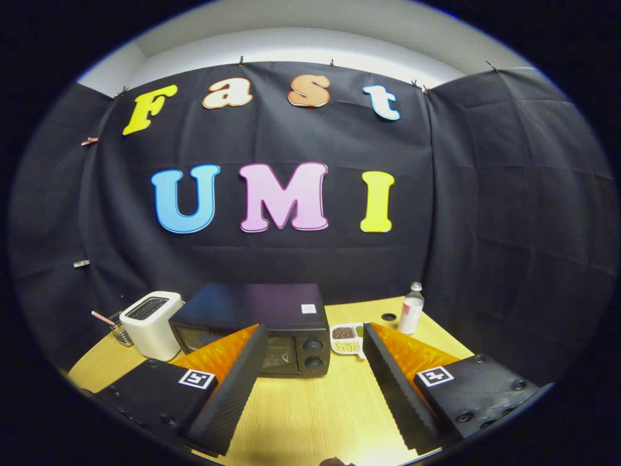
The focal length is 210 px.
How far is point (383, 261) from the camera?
3.122 ft

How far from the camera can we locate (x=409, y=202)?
94.8 cm

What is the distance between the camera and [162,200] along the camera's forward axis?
74.0cm

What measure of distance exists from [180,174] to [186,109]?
39.7cm

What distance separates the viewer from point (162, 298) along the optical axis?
0.478 metres

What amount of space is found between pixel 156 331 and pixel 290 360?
0.345 metres

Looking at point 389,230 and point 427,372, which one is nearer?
point 427,372

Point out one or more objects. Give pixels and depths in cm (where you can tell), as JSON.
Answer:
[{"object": "white divided tray", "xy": [347, 339], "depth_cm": 52.3}, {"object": "white slot toaster", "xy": [152, 323], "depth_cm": 35.9}, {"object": "wooden desk", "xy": [307, 414]}, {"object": "glass jar", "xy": [119, 332]}, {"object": "clear bottle", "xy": [411, 309]}, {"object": "black toaster oven", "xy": [268, 302], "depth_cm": 44.4}]

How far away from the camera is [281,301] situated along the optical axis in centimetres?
44.9

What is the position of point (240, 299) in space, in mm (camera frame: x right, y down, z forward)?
(-163, 176, 455)

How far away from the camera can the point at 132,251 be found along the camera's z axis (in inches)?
27.25

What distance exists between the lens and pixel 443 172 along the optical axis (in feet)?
2.964

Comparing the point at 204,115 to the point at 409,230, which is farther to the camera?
the point at 409,230

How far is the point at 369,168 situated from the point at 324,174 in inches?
8.55

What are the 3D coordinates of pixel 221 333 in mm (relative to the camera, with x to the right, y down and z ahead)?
(-165, 210, 325)

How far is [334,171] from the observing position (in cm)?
86.8

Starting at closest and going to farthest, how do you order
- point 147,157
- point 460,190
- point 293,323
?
1. point 293,323
2. point 147,157
3. point 460,190

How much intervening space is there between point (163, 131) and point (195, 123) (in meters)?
0.176
